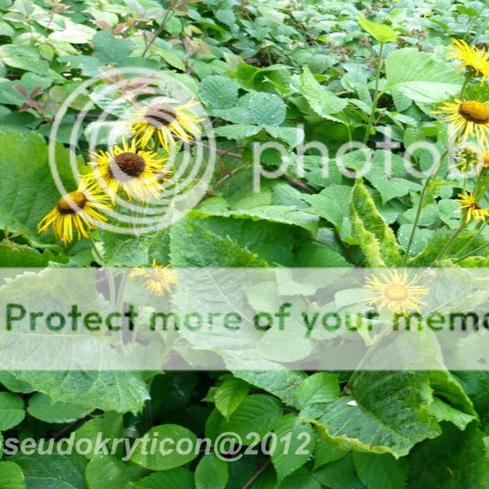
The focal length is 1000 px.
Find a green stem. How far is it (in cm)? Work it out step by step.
Pixel: (422, 200)
Edge pixels: (401, 267), (448, 142)
Apparent size = sqrt((448 - 401)^2 + (267 - 142)^2) = 134 px
Real size ≈ 14.3 cm
Distance = focal length * real size / apparent size = 1000 * 14.3 / 134 = 106.7 cm
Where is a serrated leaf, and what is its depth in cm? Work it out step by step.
Pixel: (378, 413)
Edge pixels: (301, 419), (428, 406)
Apparent size = sqrt((428 - 301)^2 + (419 - 406)^2) = 128 px
Real size ≈ 12.9 cm
Distance = focal length * real size / apparent size = 1000 * 12.9 / 128 = 100.8 cm
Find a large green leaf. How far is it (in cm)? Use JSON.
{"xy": [61, 349], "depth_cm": 102.5}
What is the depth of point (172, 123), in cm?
105.1
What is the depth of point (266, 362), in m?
1.056
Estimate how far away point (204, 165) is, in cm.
128.4
